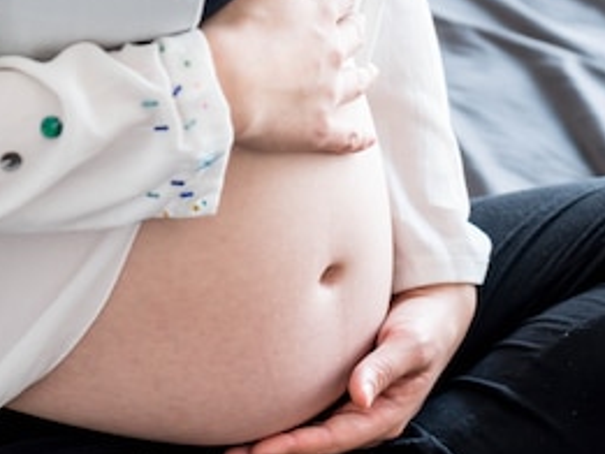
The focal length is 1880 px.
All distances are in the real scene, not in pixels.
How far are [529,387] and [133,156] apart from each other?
0.34 m

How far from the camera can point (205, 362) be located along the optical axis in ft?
3.51

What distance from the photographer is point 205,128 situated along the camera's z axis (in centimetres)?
98

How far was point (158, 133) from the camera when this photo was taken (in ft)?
3.19

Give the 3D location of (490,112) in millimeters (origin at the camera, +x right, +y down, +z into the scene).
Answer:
(172, -105, 1712)

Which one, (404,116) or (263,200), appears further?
(404,116)

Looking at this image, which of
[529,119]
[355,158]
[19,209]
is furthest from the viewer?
[529,119]

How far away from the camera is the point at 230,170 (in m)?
1.06

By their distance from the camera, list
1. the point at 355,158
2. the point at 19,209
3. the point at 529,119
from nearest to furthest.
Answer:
the point at 19,209 → the point at 355,158 → the point at 529,119

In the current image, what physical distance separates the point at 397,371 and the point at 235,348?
0.12 metres

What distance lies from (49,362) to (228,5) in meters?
0.22

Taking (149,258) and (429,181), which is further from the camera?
(429,181)

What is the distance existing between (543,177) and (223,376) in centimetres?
61

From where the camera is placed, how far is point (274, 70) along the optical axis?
41.5 inches

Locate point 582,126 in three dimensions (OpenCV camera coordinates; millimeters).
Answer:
(253, -91, 1687)

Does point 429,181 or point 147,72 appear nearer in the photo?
point 147,72

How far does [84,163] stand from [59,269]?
8cm

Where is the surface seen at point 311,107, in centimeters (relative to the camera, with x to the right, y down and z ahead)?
(1, -7, 108)

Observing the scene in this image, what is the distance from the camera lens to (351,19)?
3.81 feet

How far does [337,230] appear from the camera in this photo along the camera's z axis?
1123 mm

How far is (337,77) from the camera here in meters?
1.10

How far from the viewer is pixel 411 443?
117cm

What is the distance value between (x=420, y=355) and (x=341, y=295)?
71 millimetres
